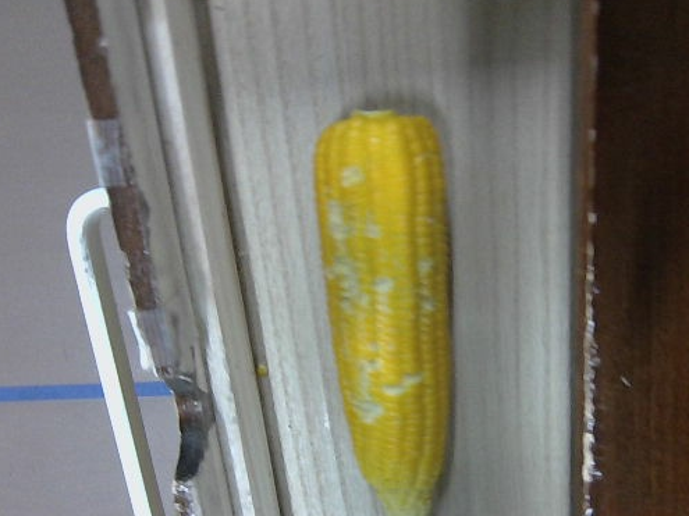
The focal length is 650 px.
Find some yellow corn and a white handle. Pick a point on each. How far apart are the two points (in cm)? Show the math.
Yellow corn: at (377, 159), depth ≈ 22.8 cm
White handle: at (96, 281), depth ≈ 24.7 cm
Offset across the image ≈ 11.6 cm
Depth offset = 24.7 - 22.8 = 1.9 cm
Straight-line distance = √(offset across the image² + depth offset²) = √(11.6² + 1.9²) = 11.8 cm
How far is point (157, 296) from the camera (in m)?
0.209
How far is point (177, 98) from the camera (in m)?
0.218
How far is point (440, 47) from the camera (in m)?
0.253
